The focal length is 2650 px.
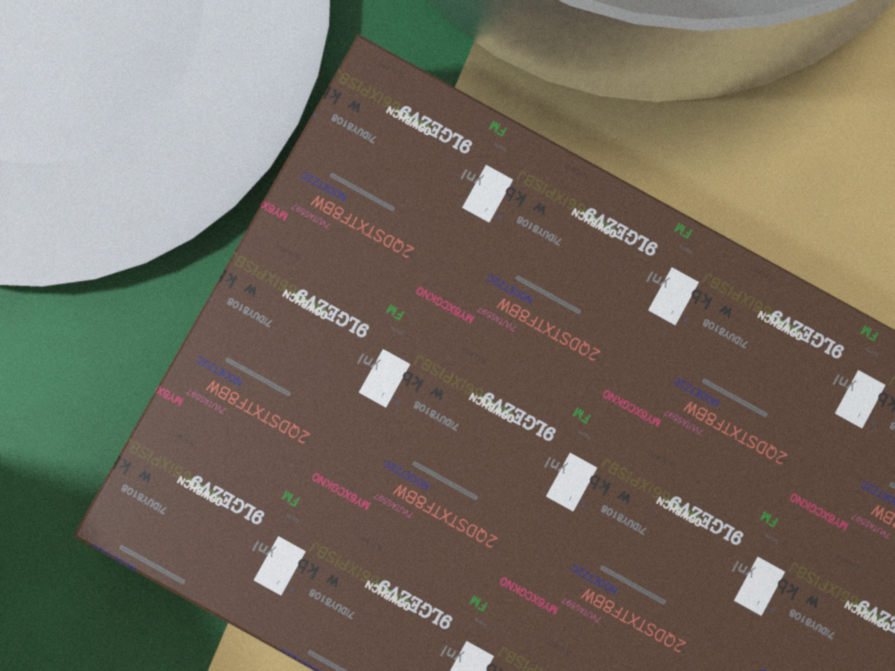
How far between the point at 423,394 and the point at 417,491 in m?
0.027

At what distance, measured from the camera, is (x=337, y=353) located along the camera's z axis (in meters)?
0.731

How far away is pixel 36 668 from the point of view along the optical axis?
2.563ft

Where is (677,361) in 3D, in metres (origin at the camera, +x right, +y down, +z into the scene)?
(0.064, 0.007, 0.733)

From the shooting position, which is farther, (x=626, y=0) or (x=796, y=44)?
(x=626, y=0)

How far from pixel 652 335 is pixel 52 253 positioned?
0.589 feet

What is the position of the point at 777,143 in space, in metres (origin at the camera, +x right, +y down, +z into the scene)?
(0.100, -0.058, 0.801)

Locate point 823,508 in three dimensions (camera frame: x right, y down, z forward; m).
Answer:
(0.103, 0.048, 0.730)

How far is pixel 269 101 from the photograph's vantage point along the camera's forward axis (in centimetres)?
78.4

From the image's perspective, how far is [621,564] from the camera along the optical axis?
72.7cm

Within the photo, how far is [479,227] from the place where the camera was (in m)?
0.735

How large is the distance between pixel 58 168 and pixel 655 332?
18.9 cm

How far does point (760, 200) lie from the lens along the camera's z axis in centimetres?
79.9

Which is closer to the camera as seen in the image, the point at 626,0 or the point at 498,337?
the point at 498,337

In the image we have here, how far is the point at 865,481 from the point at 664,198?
0.117 meters

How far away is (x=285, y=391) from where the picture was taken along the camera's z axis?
0.729 meters

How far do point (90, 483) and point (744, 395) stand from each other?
0.197 metres

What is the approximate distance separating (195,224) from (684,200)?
14.7 centimetres

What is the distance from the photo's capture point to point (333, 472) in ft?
2.387

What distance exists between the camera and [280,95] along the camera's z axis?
0.784m
